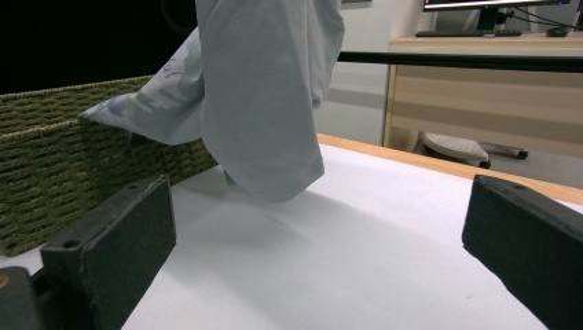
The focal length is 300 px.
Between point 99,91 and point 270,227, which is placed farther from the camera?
point 99,91

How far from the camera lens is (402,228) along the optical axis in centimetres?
32.0

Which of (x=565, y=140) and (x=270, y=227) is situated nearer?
(x=270, y=227)

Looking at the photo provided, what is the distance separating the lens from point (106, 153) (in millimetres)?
352

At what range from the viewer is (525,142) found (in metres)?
1.175

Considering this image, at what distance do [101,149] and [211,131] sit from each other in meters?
0.172

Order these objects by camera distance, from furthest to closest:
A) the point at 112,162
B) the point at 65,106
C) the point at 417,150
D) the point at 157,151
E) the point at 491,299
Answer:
the point at 417,150, the point at 65,106, the point at 157,151, the point at 112,162, the point at 491,299

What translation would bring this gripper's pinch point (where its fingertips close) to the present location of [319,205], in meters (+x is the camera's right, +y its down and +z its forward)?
(0.026, 0.044, 0.255)

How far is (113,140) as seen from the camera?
0.355 meters

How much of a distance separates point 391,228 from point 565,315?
0.264 metres

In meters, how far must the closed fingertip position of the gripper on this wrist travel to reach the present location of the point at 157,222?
0.055

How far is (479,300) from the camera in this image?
233mm

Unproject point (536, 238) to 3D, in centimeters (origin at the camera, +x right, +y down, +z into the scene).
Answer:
(5.7, 1.7, 6.8)

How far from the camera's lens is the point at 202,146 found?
1.504 ft

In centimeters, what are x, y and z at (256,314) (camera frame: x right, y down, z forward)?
(-2.7, 11.7, 23.2)

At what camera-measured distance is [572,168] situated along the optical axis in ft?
5.218

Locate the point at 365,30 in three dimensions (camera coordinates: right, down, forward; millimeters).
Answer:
(338, -611, 1361)

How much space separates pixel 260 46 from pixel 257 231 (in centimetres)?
19.0

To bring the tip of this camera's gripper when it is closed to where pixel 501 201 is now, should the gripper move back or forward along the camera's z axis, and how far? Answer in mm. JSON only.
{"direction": "back", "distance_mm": 36}

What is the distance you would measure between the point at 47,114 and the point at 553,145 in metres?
1.537

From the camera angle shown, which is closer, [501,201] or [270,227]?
[501,201]

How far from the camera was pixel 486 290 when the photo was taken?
24.2 cm

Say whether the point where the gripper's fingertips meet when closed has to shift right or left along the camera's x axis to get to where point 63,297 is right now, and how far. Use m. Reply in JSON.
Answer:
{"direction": "left", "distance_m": 0.053}

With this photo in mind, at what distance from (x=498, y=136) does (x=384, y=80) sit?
1.763 feet

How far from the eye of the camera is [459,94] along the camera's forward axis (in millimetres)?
1273

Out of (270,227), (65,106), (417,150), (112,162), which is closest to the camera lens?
(270,227)

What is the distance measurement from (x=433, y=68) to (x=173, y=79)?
1310 millimetres
